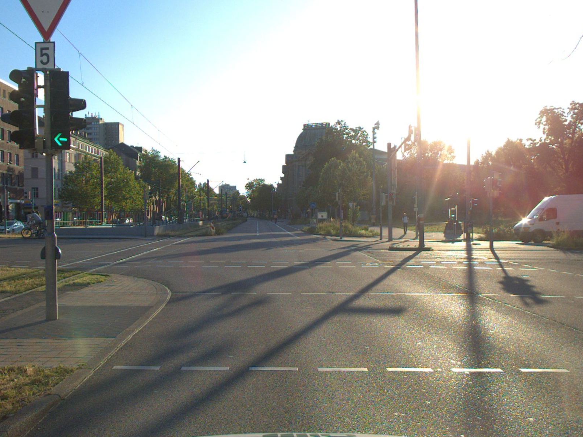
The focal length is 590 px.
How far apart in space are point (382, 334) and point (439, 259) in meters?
14.1

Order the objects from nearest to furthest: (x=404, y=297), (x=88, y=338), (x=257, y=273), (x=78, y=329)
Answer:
(x=88, y=338) → (x=78, y=329) → (x=404, y=297) → (x=257, y=273)

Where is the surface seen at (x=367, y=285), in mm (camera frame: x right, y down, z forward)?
(1700, 1430, 13242)

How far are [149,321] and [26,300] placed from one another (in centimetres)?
373

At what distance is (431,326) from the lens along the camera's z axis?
842 centimetres

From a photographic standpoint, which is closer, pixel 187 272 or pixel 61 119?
pixel 61 119

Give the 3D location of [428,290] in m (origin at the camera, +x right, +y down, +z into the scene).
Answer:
(2.91, 1.45, 12.53)

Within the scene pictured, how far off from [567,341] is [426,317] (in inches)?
85.9

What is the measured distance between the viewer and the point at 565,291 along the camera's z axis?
41.7ft

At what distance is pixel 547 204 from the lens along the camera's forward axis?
116ft

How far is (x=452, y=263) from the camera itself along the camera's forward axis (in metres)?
19.5

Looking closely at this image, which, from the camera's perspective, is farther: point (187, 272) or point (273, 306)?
point (187, 272)

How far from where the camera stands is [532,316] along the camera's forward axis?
935cm

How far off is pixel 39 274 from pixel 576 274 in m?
14.8

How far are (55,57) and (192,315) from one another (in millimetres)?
4217

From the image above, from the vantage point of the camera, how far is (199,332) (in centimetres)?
776

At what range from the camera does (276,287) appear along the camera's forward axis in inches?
504

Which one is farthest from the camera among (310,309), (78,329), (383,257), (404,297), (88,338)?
(383,257)

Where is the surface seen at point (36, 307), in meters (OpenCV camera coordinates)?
(-4.26, 1.43, 9.75)

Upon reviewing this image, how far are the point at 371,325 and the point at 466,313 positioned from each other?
2090 millimetres

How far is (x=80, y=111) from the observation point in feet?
28.6

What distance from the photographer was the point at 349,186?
182 ft

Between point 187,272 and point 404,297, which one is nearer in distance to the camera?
point 404,297
